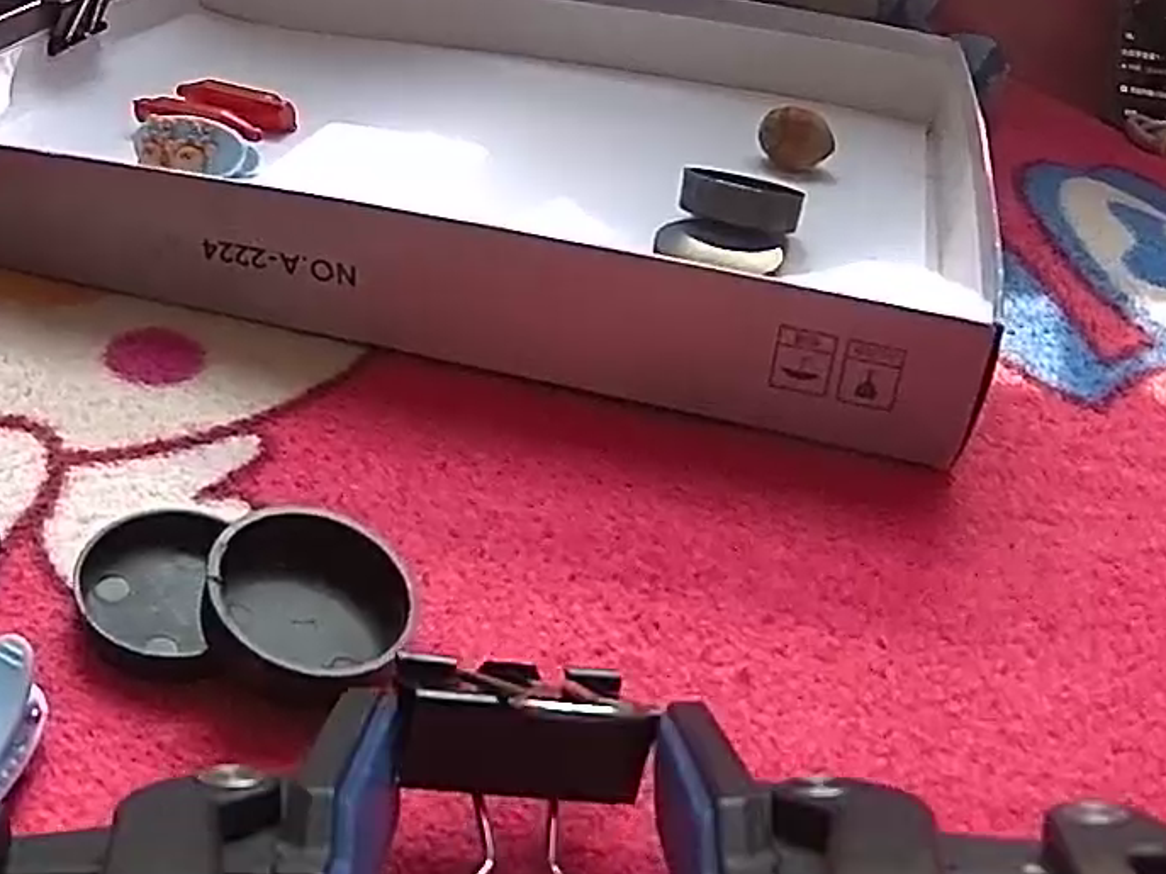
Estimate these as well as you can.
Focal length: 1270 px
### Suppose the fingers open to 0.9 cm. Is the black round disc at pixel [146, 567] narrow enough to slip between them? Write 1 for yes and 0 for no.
0

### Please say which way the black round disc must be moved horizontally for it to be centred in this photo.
right

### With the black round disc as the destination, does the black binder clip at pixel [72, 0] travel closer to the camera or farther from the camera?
closer

